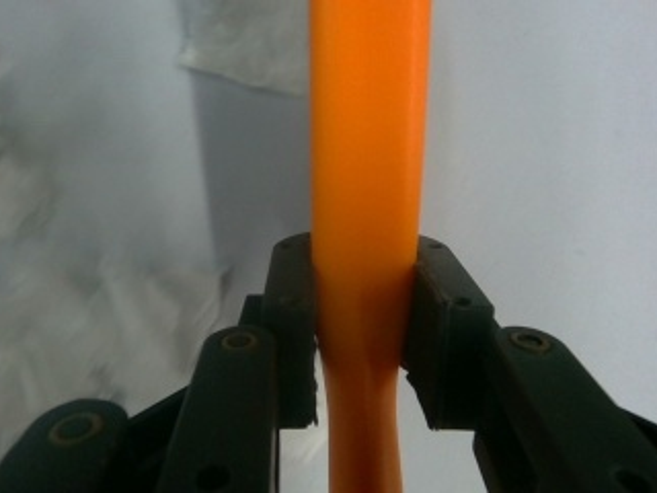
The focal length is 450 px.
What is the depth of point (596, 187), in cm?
18.3
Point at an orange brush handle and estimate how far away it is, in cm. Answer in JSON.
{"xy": [370, 33], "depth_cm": 7.6}
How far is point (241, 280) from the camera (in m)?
0.144
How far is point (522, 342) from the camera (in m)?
0.072
